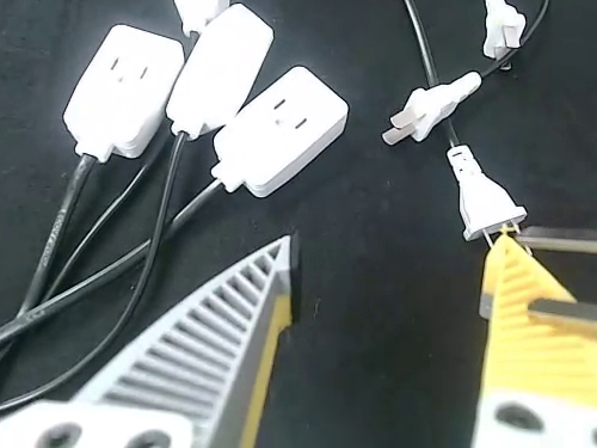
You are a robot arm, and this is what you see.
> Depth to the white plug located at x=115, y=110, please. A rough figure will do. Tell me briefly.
The range from the camera to the white plug located at x=115, y=110 is 8 inches.
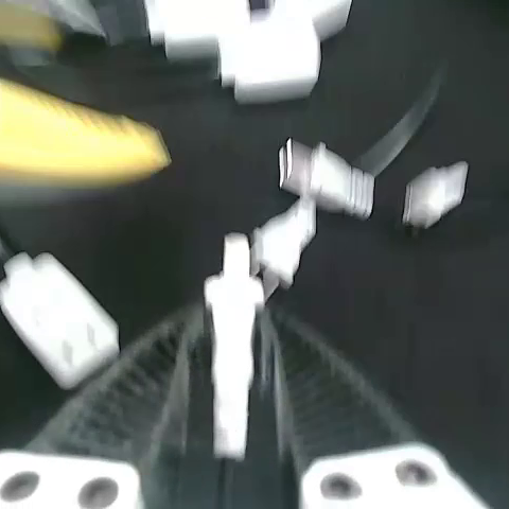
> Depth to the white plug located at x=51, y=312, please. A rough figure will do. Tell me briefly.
The range from the camera to the white plug located at x=51, y=312 is 8 inches.
